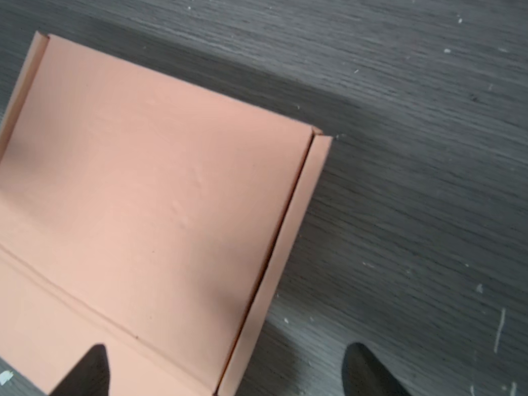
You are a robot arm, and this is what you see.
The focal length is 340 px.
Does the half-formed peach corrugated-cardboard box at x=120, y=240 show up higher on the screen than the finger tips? yes
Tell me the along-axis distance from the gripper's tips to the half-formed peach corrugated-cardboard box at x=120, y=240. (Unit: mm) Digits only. 55
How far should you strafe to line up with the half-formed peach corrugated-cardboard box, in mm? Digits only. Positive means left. 44
